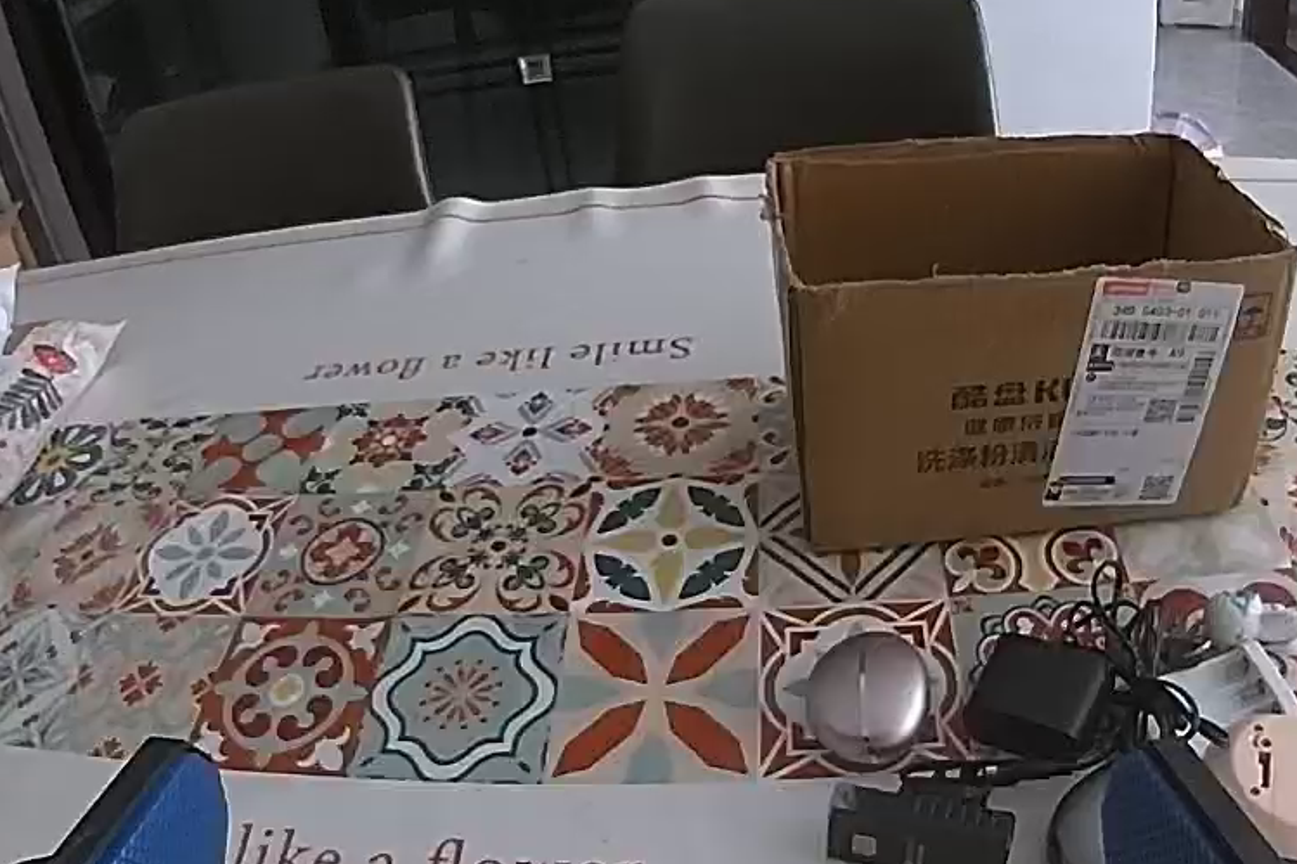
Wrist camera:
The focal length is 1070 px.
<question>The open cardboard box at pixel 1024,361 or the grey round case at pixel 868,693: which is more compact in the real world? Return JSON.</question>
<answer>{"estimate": "grey round case"}</answer>
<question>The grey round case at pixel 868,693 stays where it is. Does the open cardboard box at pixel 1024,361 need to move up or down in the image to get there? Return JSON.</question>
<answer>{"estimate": "down"}</answer>
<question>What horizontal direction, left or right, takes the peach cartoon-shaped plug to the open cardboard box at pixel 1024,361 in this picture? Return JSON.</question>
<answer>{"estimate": "left"}</answer>
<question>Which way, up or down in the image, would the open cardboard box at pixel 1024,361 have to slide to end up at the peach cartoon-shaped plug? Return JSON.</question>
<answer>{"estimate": "down"}</answer>
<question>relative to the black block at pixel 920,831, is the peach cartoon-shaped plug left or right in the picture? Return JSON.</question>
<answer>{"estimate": "right"}</answer>
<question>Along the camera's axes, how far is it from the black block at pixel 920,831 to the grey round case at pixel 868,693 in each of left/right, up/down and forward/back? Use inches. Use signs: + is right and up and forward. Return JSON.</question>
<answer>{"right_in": -0.5, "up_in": 1.6, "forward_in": 2.0}</answer>
